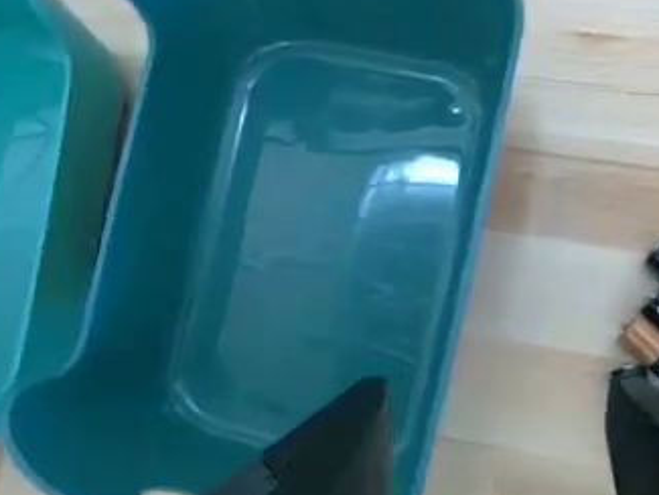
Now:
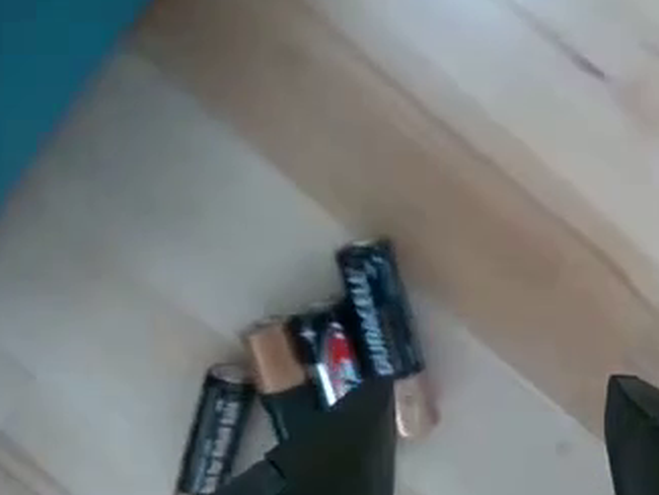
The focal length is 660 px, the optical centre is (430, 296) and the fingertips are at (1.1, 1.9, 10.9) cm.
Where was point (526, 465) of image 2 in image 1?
out of view
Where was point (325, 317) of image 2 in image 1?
out of view
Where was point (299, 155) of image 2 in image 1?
[591, 228]
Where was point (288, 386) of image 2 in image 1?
out of view
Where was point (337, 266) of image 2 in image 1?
[649, 269]
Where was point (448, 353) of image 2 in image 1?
out of view
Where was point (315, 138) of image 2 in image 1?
[594, 215]
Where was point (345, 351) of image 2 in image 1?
out of view
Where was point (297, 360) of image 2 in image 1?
out of view
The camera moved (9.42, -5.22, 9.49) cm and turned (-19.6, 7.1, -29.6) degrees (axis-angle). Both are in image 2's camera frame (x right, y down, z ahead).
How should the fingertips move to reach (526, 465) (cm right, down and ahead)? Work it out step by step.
In image 1: out of view, so can't triangulate
Estimated depth ≈ 17.6 cm
Right of the camera = (x − centre x) × depth / focal length = (526 − 430) × 17.6 / 660 = 2.6 cm
Down from the camera = (y − centre y) × depth / focal length = (465 − 296) × 17.6 / 660 = 4.5 cm
From the fingertips = (right, down, depth) − fingertips = (2.6, 4.5, 17.6) − (1.1, 1.9, 10.9) = (1.5, 2.6, 6.7) cm
Is that point where the fingertips would close? no
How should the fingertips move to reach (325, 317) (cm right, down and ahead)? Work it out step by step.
In image 1: out of view, so can't triangulate
Estimated depth ≈ 15.8 cm
Right of the camera = (x − centre x) × depth / focal length = (325 − 430) × 15.8 / 660 = -2.5 cm
Down from the camera = (y − centre y) × depth / focal length = (317 − 296) × 15.8 / 660 = 0.5 cm
From the fingertips = (right, down, depth) − fingertips = (-2.5, 0.5, 15.8) − (1.1, 1.9, 10.9) = (-3.6, -1.4, 4.9) cm
Is that point where the fingertips would close? no
